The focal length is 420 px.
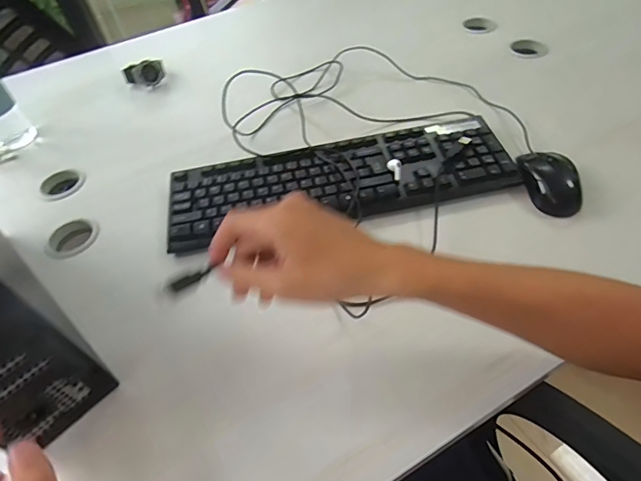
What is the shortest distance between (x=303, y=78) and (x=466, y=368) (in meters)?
0.580

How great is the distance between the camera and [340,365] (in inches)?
15.72

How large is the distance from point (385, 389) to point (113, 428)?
9.99 inches

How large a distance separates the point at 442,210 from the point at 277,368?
0.266m

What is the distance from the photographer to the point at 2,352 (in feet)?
0.986

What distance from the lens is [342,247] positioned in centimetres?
30.3

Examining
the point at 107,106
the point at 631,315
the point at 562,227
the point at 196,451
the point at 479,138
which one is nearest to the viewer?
the point at 631,315

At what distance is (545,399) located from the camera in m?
0.482

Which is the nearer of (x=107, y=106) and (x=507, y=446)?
(x=507, y=446)

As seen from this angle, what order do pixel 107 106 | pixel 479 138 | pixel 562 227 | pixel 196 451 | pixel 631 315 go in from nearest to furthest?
pixel 631 315, pixel 196 451, pixel 562 227, pixel 479 138, pixel 107 106

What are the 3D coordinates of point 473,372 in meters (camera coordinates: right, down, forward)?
(0.136, 0.117, 0.369)

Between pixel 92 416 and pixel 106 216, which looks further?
pixel 106 216

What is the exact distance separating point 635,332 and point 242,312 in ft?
1.069

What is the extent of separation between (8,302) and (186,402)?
177mm

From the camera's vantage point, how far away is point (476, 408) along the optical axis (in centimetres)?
36.2

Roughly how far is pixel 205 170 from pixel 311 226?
316 millimetres

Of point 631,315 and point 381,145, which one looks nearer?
point 631,315

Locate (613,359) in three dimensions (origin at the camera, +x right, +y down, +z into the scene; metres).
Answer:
(0.214, 0.087, 0.304)

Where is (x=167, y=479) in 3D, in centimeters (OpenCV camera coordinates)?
(-13.0, 20.2, 35.2)

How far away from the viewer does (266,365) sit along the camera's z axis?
0.404 meters

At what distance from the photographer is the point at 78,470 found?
0.359 m

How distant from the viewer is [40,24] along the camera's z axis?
3.681ft

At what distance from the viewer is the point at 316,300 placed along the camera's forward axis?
0.304m
